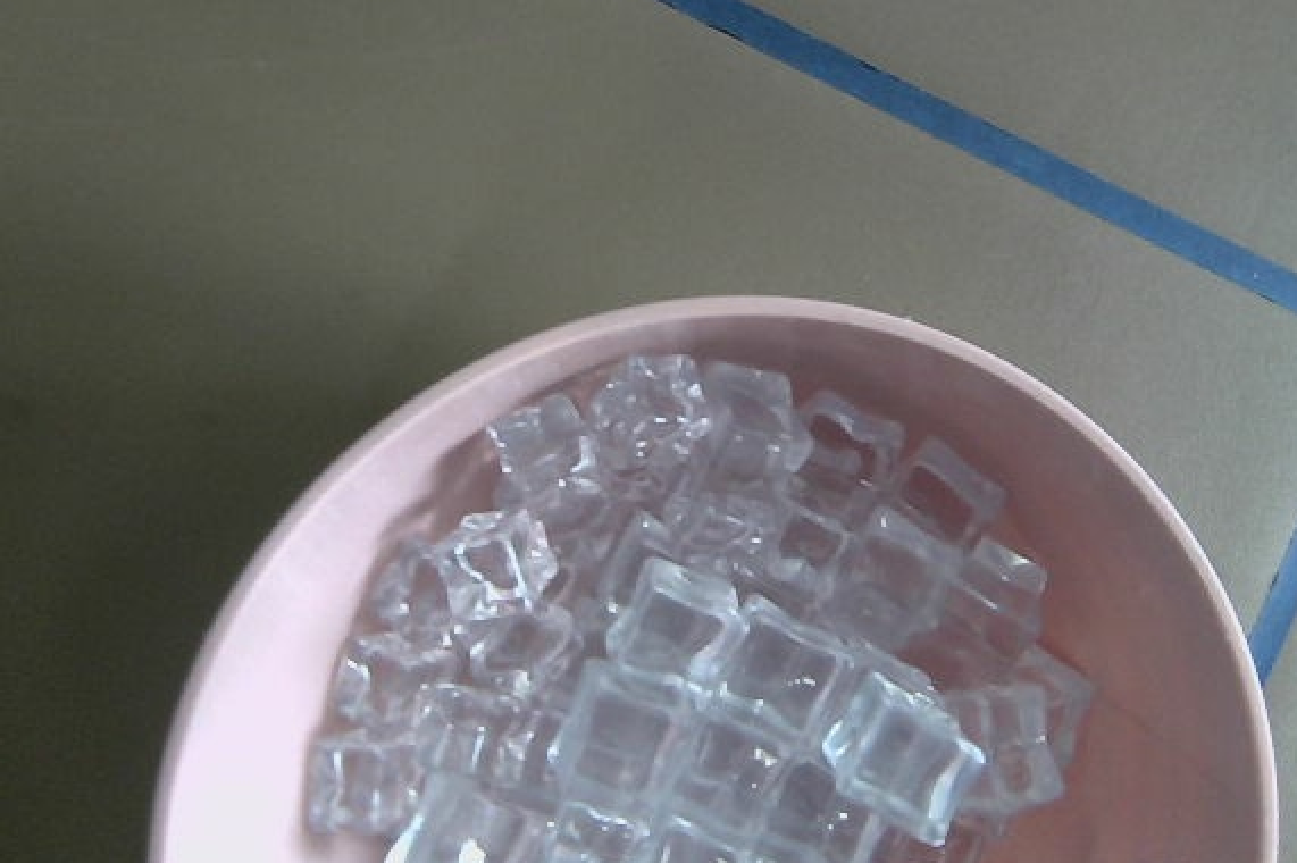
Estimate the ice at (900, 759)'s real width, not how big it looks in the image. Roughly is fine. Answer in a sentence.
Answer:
The breadth of the ice at (900, 759) is about 30 mm.
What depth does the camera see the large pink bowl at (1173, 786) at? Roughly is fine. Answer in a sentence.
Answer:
The large pink bowl at (1173, 786) is at a depth of 220 mm.
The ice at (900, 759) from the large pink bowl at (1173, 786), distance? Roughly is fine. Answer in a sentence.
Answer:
The distance of the ice at (900, 759) from the large pink bowl at (1173, 786) is about 59 mm.
